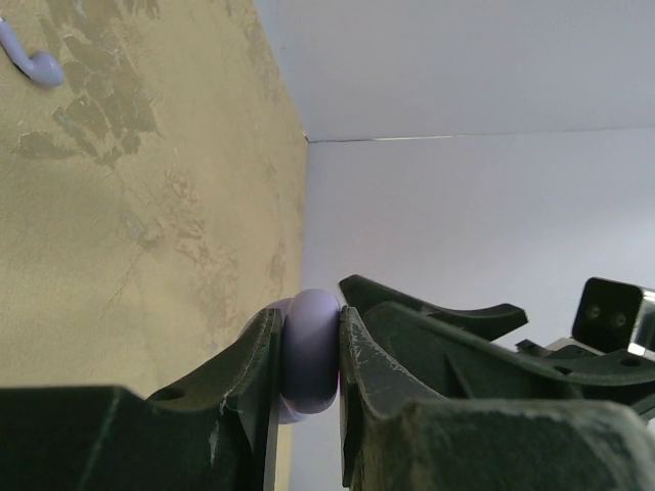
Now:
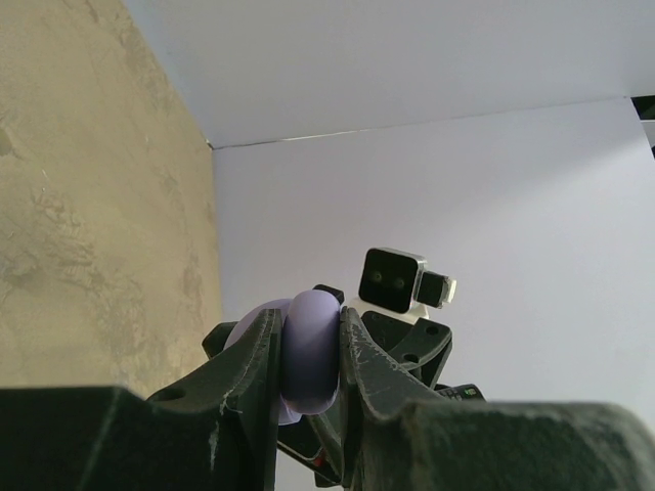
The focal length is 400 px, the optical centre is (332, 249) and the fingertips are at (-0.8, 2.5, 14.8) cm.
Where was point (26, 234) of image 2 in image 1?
[157, 204]
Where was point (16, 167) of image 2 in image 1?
[157, 143]
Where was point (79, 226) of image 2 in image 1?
[196, 202]
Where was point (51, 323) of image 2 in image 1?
[166, 288]
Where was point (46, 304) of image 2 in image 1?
[164, 269]
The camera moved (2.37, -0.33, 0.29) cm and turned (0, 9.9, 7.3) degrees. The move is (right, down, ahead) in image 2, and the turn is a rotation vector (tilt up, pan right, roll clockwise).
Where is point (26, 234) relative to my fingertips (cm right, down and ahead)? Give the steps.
Same point in image 1: (157, 204)
Lens distortion: small, but the point shifts too little to triangulate reliably
Depth by eye: about 26.0 cm
Right of the camera: about -20.3 cm
Down from the camera: about -0.9 cm
Offset = (right, down, depth) - fingertips = (-20.3, -0.9, 26.0) - (-0.8, 2.5, 14.8) = (-19.5, -3.4, 11.2) cm
Would the fingertips close on that exact spot? no
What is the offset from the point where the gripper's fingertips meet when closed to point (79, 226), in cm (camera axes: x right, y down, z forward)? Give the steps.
Same point in image 1: (196, 202)
Lens distortion: small, but the point shifts too little to triangulate reliably
Depth by eye: about 31.9 cm
Right of the camera: about -20.5 cm
Down from the camera: about -1.8 cm
Offset = (right, down, depth) - fingertips = (-20.5, -1.8, 31.9) - (-0.8, 2.5, 14.8) = (-19.7, -4.3, 17.1) cm
Would the fingertips close on that exact spot? no
